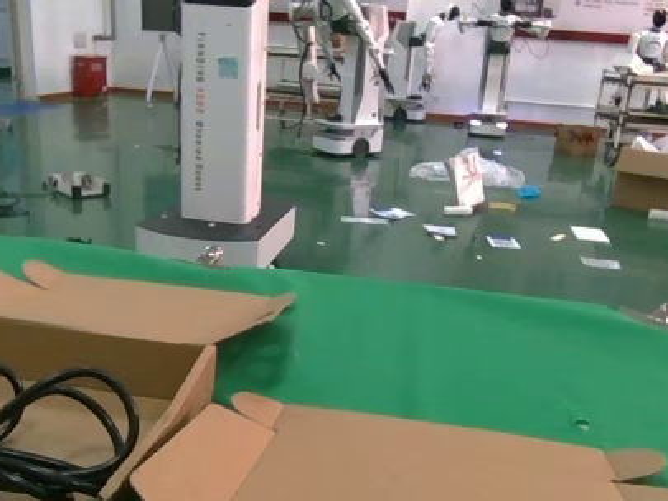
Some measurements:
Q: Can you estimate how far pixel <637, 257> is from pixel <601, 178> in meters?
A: About 2.05 meters
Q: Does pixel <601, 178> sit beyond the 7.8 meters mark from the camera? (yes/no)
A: No
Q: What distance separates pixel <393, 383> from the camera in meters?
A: About 0.56 meters
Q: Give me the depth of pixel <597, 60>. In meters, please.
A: About 6.34 meters
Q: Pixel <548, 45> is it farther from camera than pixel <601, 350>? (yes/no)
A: Yes
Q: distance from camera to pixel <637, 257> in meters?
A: About 3.58 meters
